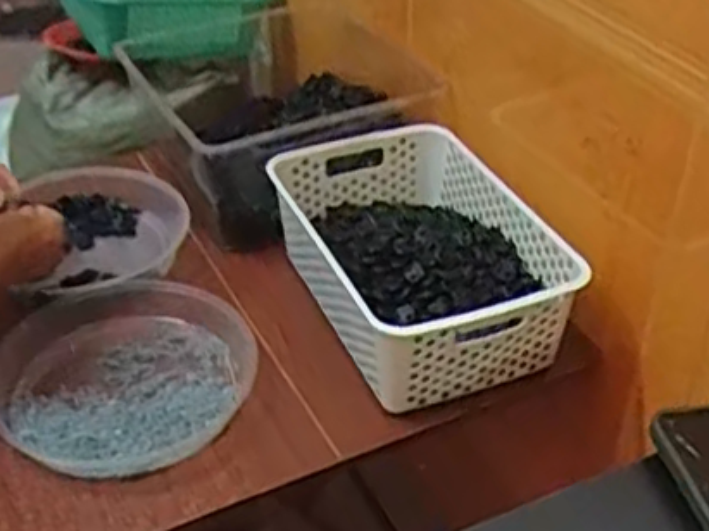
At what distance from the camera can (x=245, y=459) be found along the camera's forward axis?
82.7 cm

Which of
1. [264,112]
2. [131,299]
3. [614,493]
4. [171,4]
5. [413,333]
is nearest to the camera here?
[614,493]

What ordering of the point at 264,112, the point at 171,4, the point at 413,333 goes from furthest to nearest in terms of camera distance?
1. the point at 171,4
2. the point at 264,112
3. the point at 413,333

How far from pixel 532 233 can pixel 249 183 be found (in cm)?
32.4

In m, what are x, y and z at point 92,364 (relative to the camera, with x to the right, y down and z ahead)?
(-0.253, 0.096, 0.932)

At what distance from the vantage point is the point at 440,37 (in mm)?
1124

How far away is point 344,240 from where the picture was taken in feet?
3.146

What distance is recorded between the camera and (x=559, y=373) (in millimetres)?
935

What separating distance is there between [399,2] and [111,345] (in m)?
0.502

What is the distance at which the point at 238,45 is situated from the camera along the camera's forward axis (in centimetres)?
153.2

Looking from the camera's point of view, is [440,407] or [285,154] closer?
[440,407]

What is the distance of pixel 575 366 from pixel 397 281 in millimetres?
190

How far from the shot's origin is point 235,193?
108.7 cm

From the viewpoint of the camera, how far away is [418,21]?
1124mm

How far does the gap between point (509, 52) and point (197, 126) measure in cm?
66.7

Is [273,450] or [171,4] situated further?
[171,4]

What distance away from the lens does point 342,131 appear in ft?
3.530

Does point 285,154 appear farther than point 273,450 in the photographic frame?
Yes

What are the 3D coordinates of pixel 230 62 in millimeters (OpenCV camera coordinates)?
(-202, -330, 1578)

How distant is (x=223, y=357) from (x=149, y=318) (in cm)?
9.9

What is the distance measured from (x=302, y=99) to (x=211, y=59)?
27.8cm

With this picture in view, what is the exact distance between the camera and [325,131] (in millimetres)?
1061

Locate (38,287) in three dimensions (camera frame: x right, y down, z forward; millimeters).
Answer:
(-318, 22, 973)
